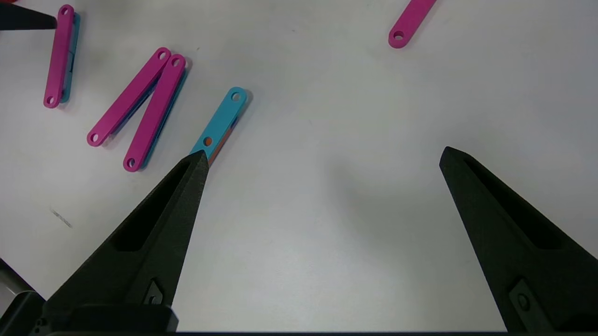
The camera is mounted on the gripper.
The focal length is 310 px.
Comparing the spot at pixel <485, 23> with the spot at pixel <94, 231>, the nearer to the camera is the spot at pixel <485, 23>.
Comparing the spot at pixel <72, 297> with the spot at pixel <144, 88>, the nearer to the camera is the spot at pixel <72, 297>.
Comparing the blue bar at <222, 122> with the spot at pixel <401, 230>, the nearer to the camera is the spot at pixel <401, 230>.
